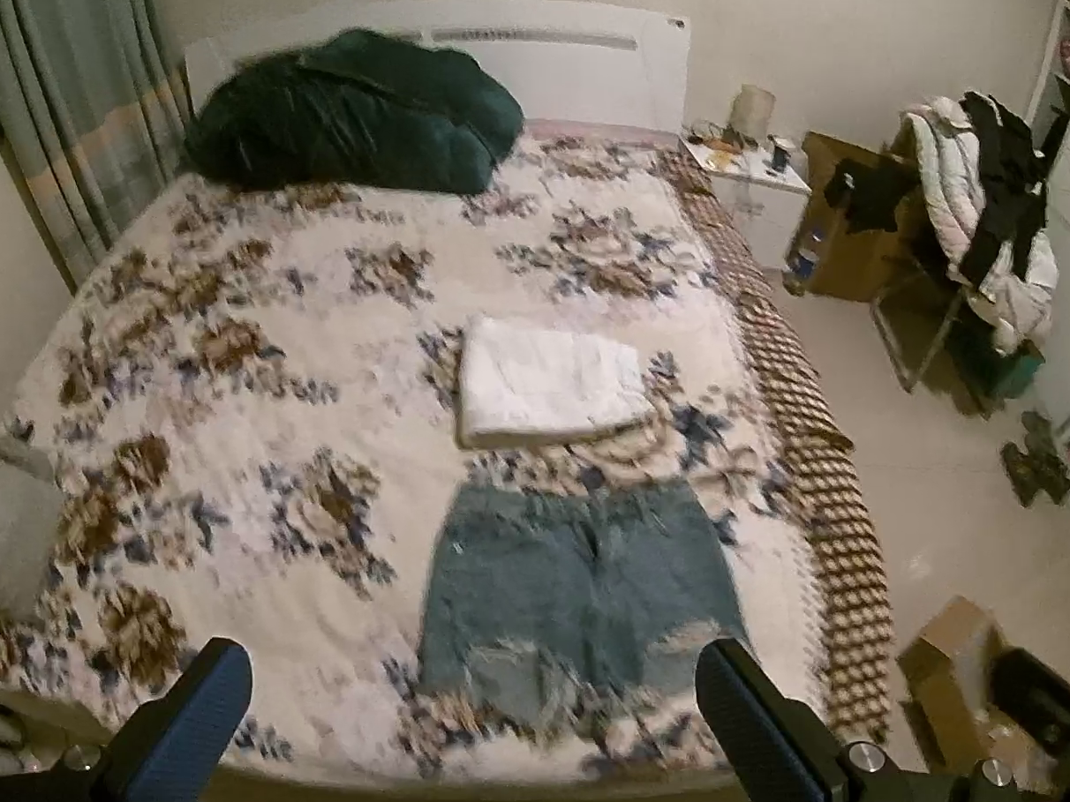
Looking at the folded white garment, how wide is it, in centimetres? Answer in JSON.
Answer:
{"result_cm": 32.6}
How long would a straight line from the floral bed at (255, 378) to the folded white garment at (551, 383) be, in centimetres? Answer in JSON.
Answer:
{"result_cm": 55.3}
